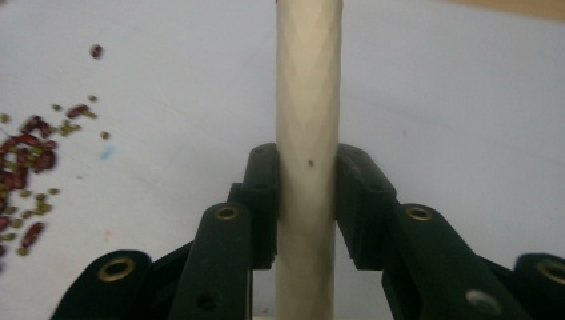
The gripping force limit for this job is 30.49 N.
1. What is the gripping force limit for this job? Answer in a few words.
30.49 N
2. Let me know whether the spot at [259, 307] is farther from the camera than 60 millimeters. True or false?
True
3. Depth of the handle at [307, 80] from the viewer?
88 millimeters.
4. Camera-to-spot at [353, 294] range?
It's 152 millimeters away.
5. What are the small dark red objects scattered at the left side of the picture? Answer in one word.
Beans
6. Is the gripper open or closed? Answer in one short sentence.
The gripper is closed around a pale rod.
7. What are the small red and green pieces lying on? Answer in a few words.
A white surface
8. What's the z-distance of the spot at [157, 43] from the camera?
It's roughly 261 millimeters from the lens.
